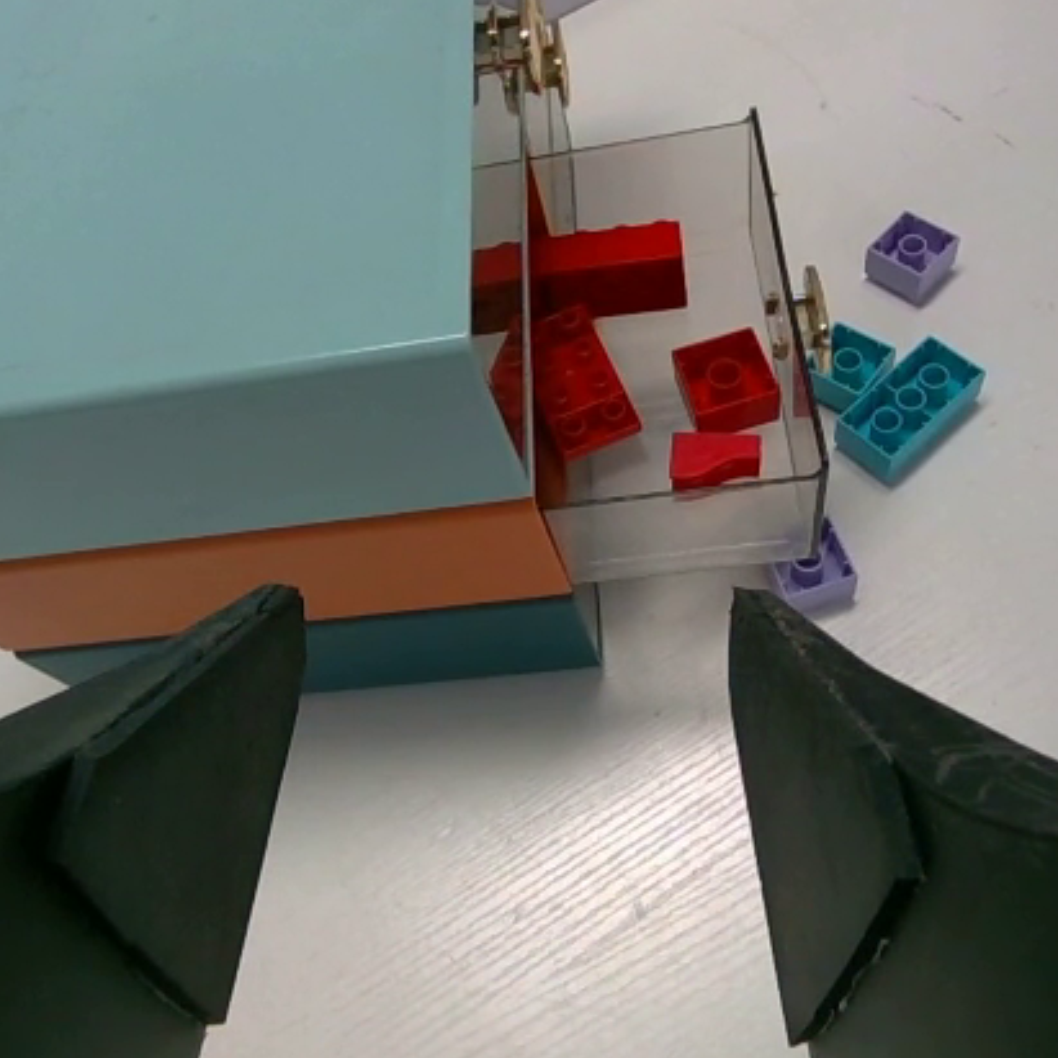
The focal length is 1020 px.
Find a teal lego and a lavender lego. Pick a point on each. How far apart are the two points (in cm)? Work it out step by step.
Teal lego: pixel (889, 428), depth ≈ 46.0 cm
Lavender lego: pixel (912, 256), depth ≈ 49.1 cm
Gap across the image ≈ 8.9 cm
Depth gap = 49.1 − 46.0 = 3.1 cm
Distance = √(gap across the image² + depth gap²) = √(8.9² + 3.1²) = 9.4 cm
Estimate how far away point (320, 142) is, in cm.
28.7
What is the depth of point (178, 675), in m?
0.10
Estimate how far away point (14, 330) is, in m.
0.27
